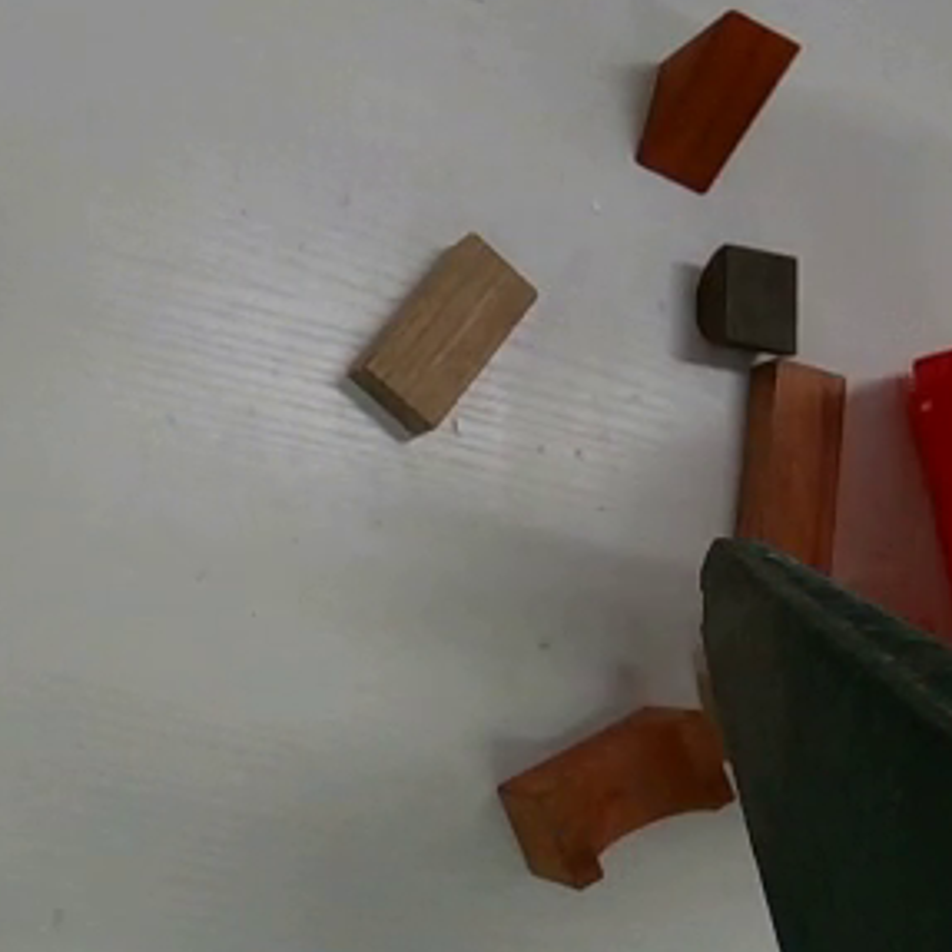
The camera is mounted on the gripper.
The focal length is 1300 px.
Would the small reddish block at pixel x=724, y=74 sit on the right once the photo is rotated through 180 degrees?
no
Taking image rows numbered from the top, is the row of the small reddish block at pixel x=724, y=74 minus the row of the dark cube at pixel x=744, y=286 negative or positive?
negative
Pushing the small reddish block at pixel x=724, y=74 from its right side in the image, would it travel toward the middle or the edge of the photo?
the middle
